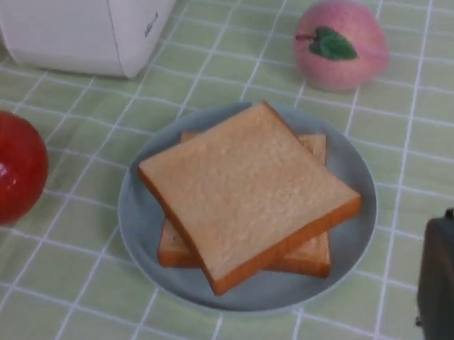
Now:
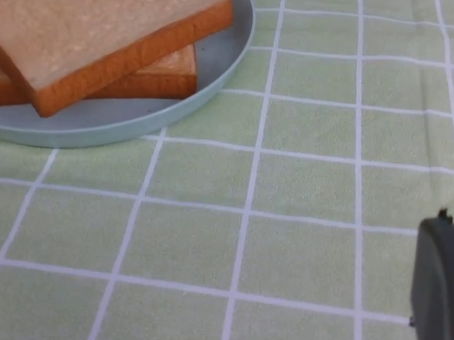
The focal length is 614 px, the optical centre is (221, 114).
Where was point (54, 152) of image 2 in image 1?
[221, 317]
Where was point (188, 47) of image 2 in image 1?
[324, 233]
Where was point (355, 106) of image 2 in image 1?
out of view
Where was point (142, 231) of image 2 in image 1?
out of view
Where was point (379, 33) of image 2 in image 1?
out of view
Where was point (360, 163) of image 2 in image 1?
out of view
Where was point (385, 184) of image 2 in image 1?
out of view
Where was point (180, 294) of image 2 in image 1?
out of view
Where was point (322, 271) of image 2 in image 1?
out of view
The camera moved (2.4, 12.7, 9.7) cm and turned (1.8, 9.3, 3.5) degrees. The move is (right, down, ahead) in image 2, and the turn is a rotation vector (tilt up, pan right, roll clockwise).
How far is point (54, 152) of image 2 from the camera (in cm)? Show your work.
Match in image 1: (221, 317)
Lens distortion: small
Corrected for the turn = (221, 317) rotated by (-1.8, -9.3, -3.5) degrees = (133, 344)
Parallax in y = 344 - 152 = 192 px
Pixels from centre = 344 - 114 = 230 px
Depth = (focal length × move down - pixels from centre × move ahead) / parallax = (614 × 12.7 - 230 × 9.7) / 192 = (7797.8 - 2231) / 192 = 5566.8 / 192 = 29.0 cm
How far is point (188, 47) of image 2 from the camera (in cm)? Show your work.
Match in image 1: (324, 233)
Lens distortion: small
Corrected for the turn = (324, 233) rotated by (-1.8, -9.3, -3.5) degrees = (231, 248)
Parallax in y = 248 - 47 = 201 px
Pixels from centre = 248 - 114 = 134 px
Depth = (focal length × move down - pixels from centre × move ahead) / parallax = (614 × 12.7 - 134 × 9.7) / 201 = (7797.8 - 1299.8) / 201 = 6498 / 201 = 32.3 cm
